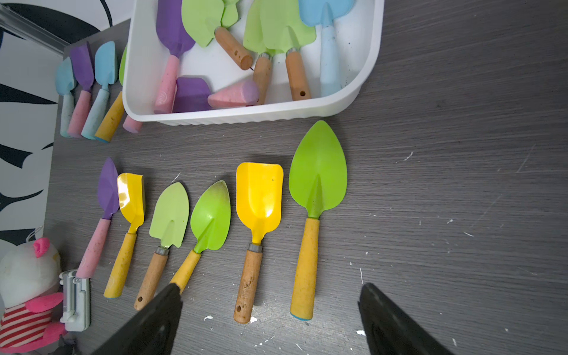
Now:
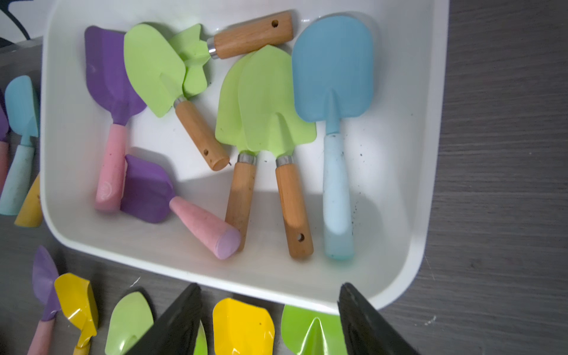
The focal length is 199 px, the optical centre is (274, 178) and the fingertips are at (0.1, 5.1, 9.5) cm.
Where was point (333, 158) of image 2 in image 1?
[326, 40]
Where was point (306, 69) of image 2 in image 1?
out of view
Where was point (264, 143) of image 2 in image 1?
[277, 44]
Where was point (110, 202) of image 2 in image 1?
[165, 107]
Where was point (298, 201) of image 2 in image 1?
[300, 73]
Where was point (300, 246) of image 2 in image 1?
[302, 97]
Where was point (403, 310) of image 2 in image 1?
[386, 152]
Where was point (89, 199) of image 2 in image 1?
[150, 106]
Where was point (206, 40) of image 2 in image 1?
out of view
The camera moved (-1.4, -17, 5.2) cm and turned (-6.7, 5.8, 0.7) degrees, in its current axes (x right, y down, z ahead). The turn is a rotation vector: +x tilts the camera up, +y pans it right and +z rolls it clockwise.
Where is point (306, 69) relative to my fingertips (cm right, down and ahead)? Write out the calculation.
In image 1: out of view, so can't triangulate
Estimated depth ≈ 17.8 cm
Right of the camera ≈ 2.9 cm
Down from the camera ≈ -9.2 cm
Offset = (right, down, depth) - fingertips = (2.9, -9.2, 17.8) - (0.1, 5.1, 9.5) = (2.8, -14.3, 8.3) cm
Between the fingers? no
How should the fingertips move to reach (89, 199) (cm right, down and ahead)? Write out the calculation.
In image 1: (150, 106)
Lens distortion: small
Corrected for the turn = (150, 106) rotated by (6.7, -5.8, -0.7) degrees = (111, 73)
Disparity in y = 73 - 199 = -126 px
Pixels from centre = 73 - 178 = -105 px
Depth = (focal length * move down - pixels from centre * move ahead) / disparity = (199 * (-17) - (-105) * 5.2) / (-126) = (-3383 - (-546)) / (-126) = -2837 / (-126) = 22.5 cm
Right of the camera ≈ -20.9 cm
Down from the camera ≈ 2.2 cm
Offset = (right, down, depth) - fingertips = (-20.9, 2.2, 22.5) - (0.1, 5.1, 9.5) = (-21.0, -2.9, 13.0) cm
Between the fingers? no
